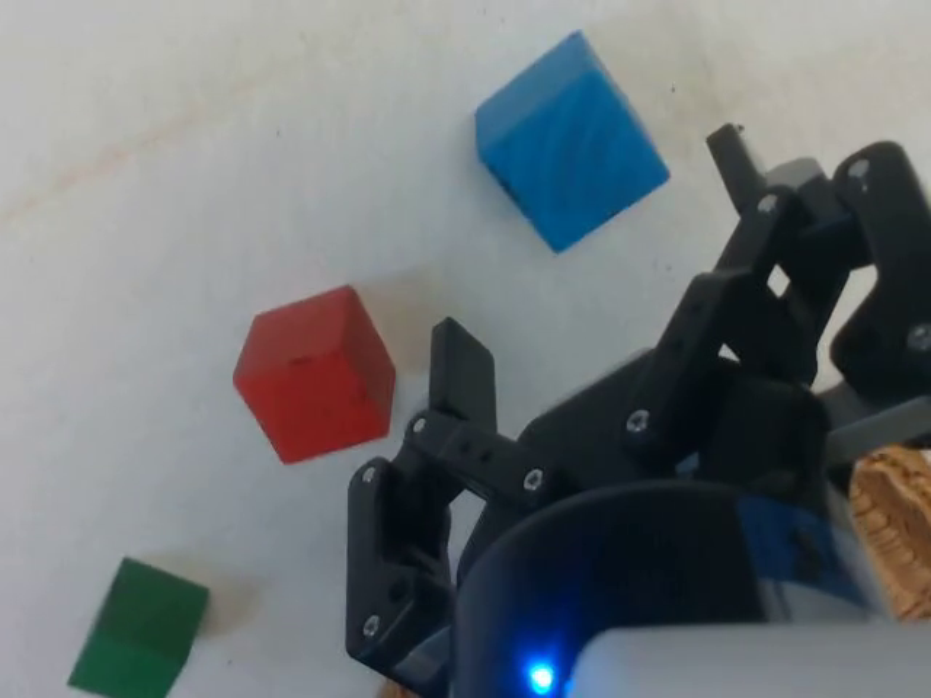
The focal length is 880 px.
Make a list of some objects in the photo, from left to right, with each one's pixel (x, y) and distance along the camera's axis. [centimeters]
1. green wooden cube: [140, 640]; 44.9 cm
2. red wooden cube: [317, 375]; 35.0 cm
3. blue wooden cube: [562, 138]; 29.1 cm

